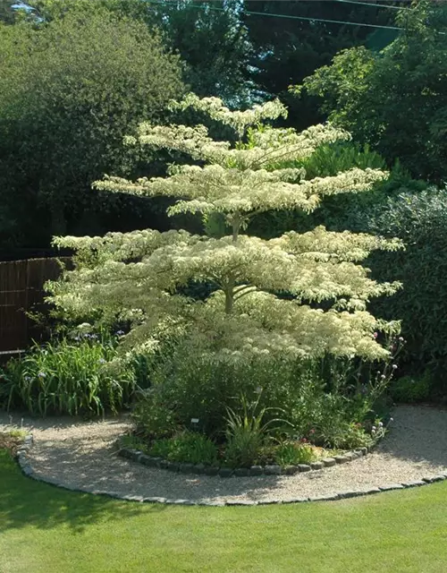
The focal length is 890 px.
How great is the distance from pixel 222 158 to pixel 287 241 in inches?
40.8

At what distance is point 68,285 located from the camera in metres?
8.47

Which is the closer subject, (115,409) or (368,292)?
(368,292)

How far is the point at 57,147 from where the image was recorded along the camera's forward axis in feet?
65.1

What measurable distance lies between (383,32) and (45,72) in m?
9.52

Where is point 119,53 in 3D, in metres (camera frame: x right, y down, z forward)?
(-2.39, -5.35, 20.50)

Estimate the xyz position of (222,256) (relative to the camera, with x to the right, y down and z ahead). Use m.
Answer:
(-0.01, -0.25, 7.40)

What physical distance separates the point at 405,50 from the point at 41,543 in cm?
1244

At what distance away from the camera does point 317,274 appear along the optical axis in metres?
8.06

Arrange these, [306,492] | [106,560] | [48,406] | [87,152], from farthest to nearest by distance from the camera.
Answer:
[87,152] > [48,406] > [306,492] > [106,560]

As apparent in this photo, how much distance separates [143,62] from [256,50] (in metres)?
7.30

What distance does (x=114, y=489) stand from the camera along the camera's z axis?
7.32m

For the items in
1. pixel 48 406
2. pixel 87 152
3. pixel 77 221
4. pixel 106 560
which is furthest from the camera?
pixel 77 221

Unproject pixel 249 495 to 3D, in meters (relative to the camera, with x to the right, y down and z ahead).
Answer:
(0.21, 1.66, 7.07)

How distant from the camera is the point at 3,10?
2997 cm

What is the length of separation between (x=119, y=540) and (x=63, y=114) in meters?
15.3

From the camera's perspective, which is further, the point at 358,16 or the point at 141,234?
the point at 358,16

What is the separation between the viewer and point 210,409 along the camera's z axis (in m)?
8.38

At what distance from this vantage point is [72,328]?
1166 cm

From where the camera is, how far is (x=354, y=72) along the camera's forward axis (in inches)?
704

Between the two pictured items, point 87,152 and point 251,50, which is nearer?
point 87,152

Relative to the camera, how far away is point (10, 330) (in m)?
11.7

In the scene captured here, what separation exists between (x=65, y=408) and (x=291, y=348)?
3764 millimetres
